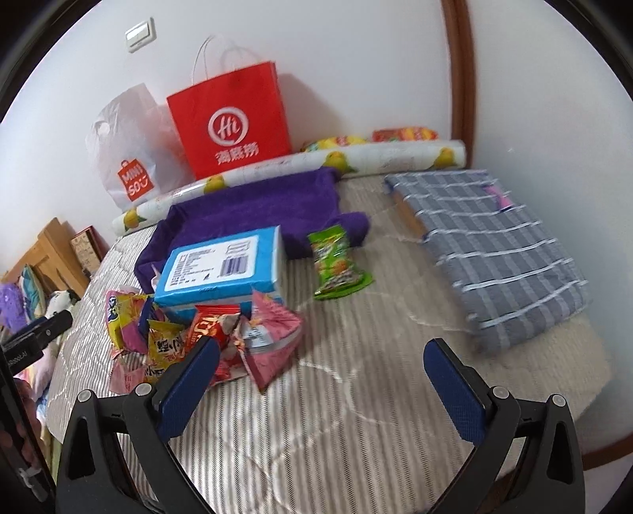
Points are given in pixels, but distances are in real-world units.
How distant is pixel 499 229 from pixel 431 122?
438mm

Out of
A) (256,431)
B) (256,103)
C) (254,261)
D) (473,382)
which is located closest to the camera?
(473,382)

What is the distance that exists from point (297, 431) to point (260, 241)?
0.646ft

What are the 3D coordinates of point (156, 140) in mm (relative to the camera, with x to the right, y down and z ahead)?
(-358, -278, 383)

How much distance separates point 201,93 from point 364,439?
58.2 cm

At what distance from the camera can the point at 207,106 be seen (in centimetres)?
36.3

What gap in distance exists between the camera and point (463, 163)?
17.60 inches

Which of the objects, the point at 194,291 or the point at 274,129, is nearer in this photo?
the point at 194,291

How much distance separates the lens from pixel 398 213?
0.371m

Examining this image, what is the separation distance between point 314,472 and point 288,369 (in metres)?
0.102

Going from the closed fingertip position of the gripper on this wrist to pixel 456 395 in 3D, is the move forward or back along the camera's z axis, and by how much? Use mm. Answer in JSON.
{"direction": "back", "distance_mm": 56}

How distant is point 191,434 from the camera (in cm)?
17.1

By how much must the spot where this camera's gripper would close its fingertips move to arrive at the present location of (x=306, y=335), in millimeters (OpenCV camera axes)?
(-16, 31, 112)

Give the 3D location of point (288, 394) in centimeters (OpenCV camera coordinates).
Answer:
(-3.0, 11.3, 19.9)

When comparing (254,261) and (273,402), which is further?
(254,261)

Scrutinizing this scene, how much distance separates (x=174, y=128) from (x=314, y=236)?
18.52 inches

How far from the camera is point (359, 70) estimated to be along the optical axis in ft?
1.438

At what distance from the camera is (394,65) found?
0.427 m

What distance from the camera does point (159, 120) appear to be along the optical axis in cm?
37.8

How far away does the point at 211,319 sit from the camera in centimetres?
21.3

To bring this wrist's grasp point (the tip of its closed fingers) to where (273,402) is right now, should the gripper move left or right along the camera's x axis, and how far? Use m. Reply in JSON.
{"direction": "left", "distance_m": 0.045}

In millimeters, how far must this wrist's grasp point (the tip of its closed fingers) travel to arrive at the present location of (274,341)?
76

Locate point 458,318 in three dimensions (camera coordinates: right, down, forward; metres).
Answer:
(0.145, 0.053, 0.225)

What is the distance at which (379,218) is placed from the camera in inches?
14.46

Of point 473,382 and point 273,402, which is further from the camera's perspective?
point 273,402

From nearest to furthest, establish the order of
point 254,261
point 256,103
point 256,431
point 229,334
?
1. point 256,431
2. point 229,334
3. point 254,261
4. point 256,103

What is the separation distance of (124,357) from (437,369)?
14.15 inches
